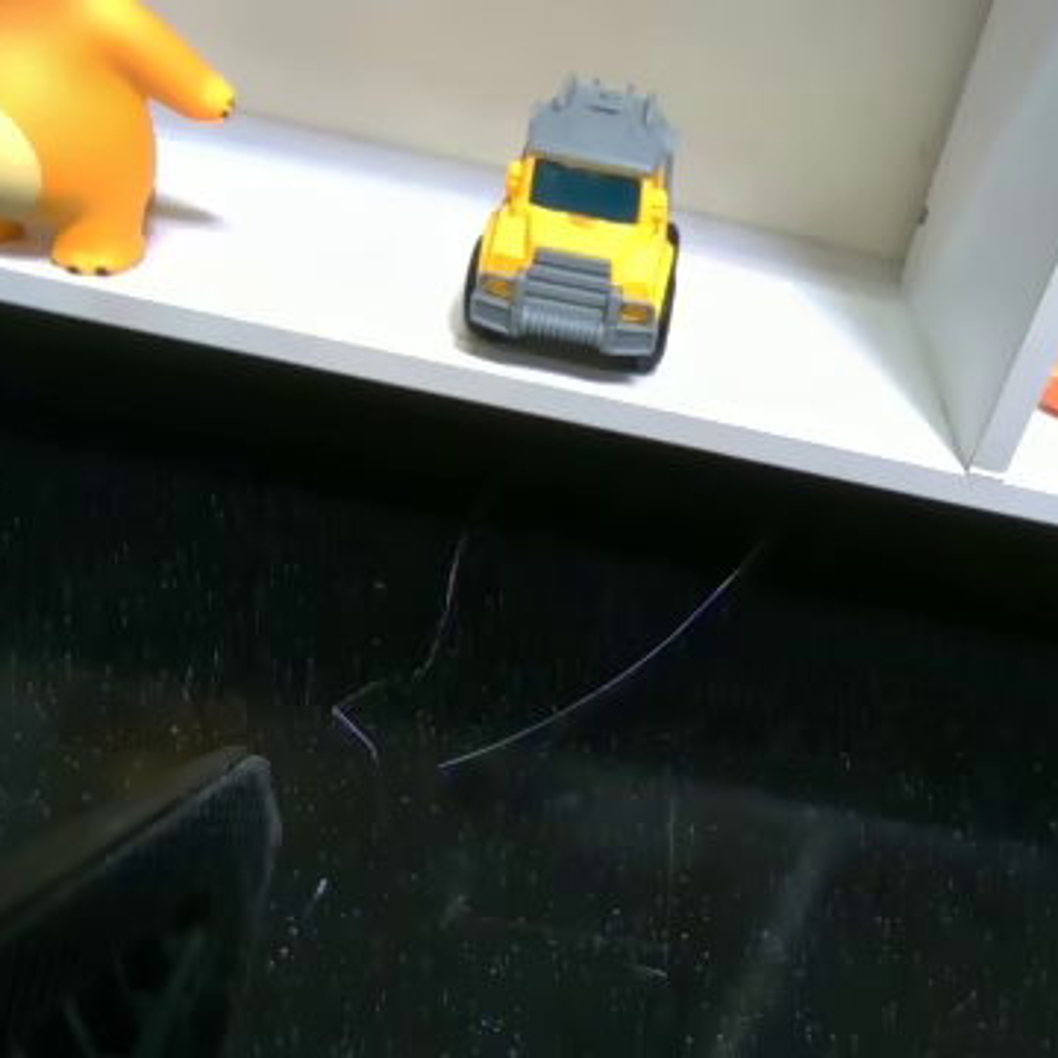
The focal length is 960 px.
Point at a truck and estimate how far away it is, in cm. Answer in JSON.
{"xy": [580, 230], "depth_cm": 27.5}
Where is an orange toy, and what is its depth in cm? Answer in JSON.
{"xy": [33, 104], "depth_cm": 25.3}
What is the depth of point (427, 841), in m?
0.257
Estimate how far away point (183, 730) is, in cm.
27.1
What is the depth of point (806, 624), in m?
0.365
